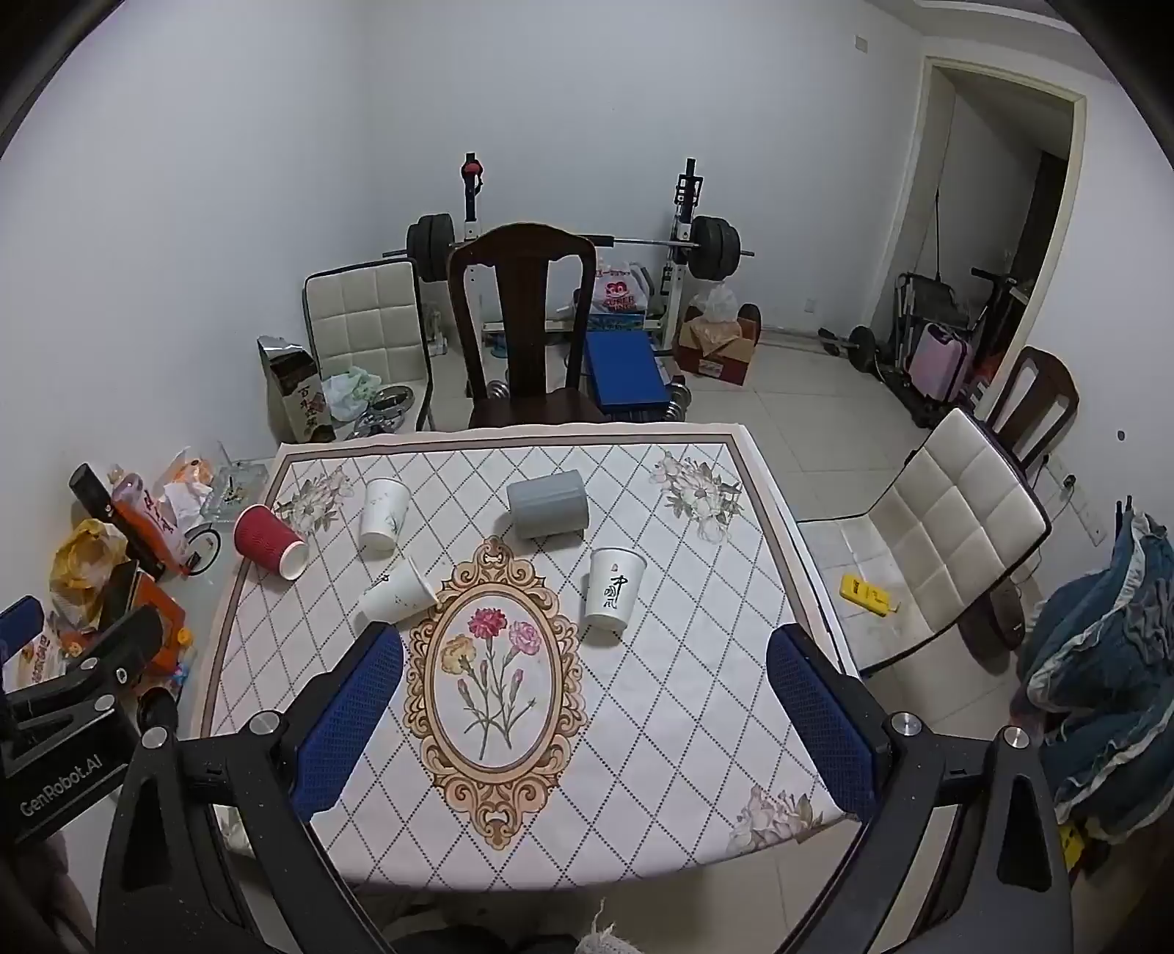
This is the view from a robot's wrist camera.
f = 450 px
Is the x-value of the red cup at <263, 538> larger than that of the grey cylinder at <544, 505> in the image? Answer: no
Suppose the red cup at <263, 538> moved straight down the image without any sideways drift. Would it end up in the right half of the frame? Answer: no
